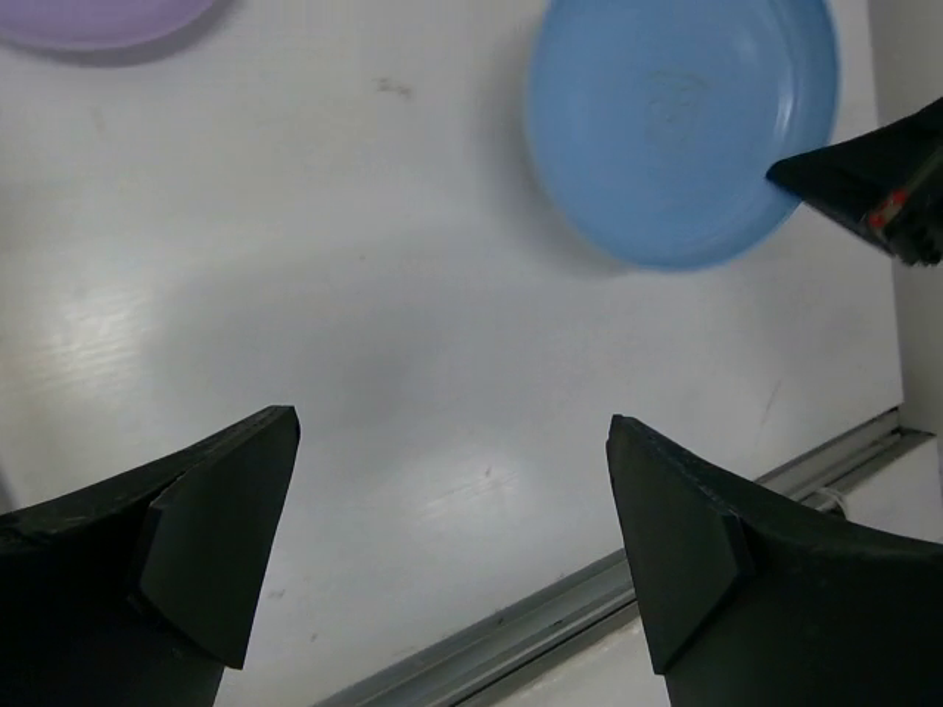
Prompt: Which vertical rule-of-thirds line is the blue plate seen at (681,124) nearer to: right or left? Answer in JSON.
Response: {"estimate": "right"}

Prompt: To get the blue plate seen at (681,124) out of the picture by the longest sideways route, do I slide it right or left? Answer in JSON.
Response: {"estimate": "left"}

